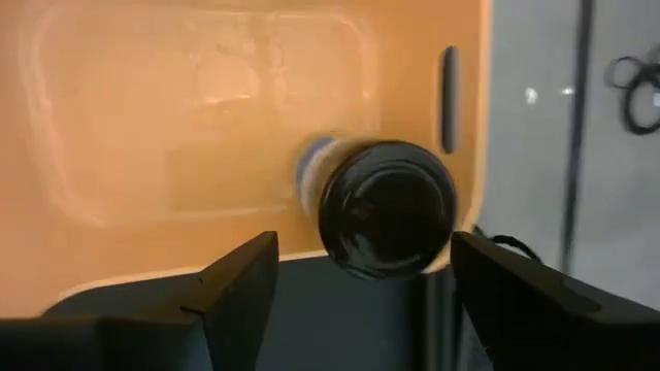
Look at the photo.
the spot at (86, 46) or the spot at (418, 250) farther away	The spot at (86, 46).
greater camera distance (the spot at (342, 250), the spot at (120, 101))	The spot at (120, 101).
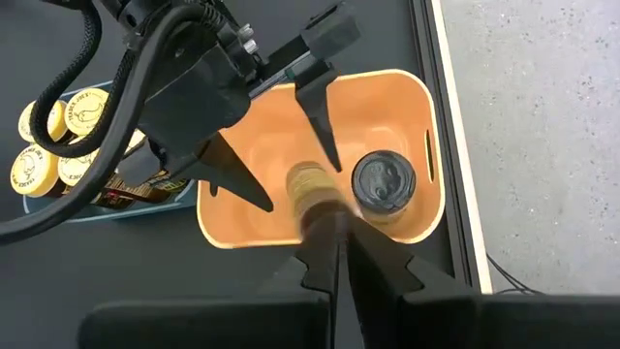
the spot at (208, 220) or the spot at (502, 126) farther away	The spot at (502, 126).
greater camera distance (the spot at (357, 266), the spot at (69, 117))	The spot at (69, 117).
